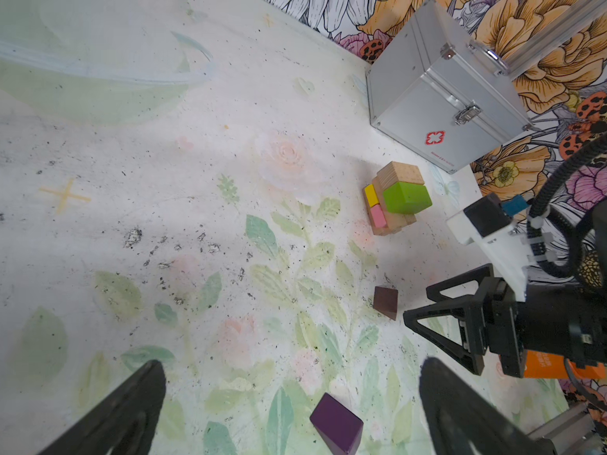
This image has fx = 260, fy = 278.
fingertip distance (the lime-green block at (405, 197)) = 11.7 in
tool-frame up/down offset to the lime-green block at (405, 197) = 1.4 in down
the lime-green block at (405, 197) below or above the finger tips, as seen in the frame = above
